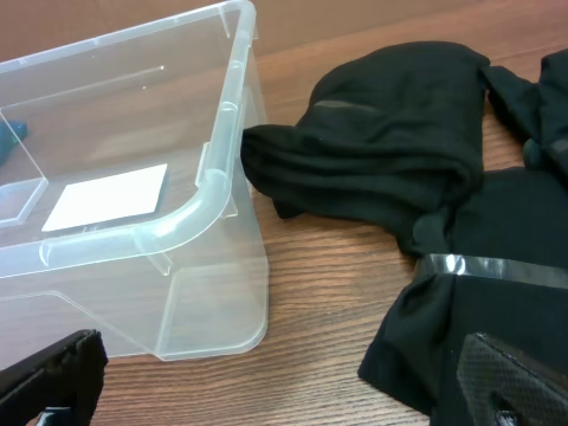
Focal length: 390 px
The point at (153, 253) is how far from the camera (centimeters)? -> 14.7 cm
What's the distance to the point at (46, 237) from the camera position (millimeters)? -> 373 mm
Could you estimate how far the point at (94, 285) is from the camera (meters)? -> 0.182 m
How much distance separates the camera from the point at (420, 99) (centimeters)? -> 31.7 cm
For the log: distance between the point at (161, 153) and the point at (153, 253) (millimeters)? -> 303 mm
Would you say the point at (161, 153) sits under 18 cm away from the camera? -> No
